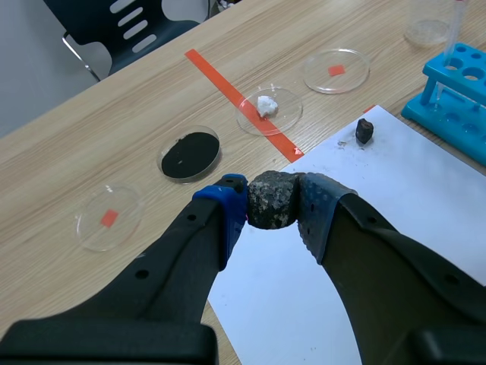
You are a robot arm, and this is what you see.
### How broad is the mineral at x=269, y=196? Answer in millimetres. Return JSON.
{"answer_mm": 24}

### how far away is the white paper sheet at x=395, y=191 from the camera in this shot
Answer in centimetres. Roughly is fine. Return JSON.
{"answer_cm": 31}

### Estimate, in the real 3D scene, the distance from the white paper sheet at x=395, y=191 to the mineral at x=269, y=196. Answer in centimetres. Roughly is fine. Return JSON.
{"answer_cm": 23}

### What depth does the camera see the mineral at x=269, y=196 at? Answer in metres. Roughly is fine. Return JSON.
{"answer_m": 0.13}

